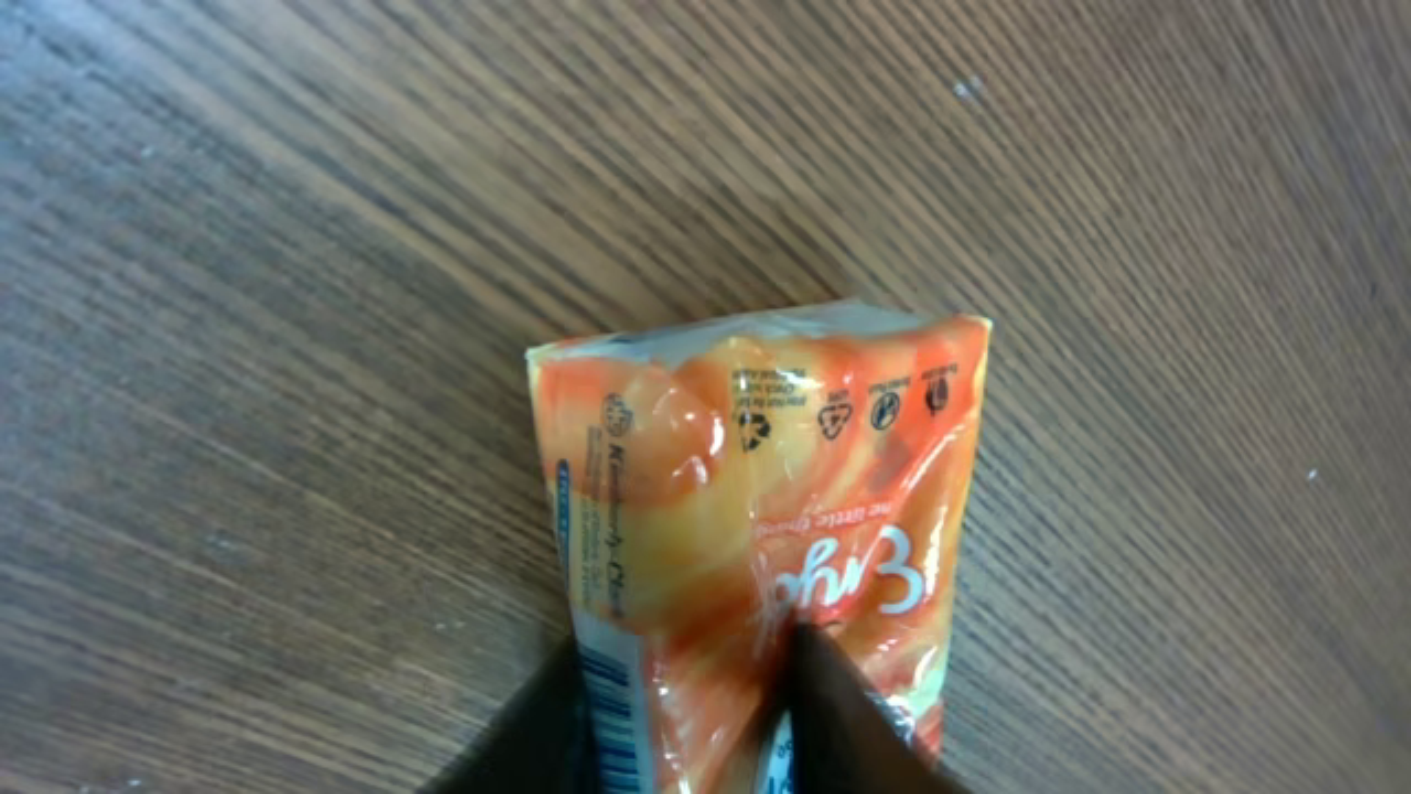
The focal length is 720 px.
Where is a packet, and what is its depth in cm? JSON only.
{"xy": [757, 437], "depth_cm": 7.3}
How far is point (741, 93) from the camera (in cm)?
9.2
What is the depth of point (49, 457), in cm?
7.8
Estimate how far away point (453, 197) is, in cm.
8.4
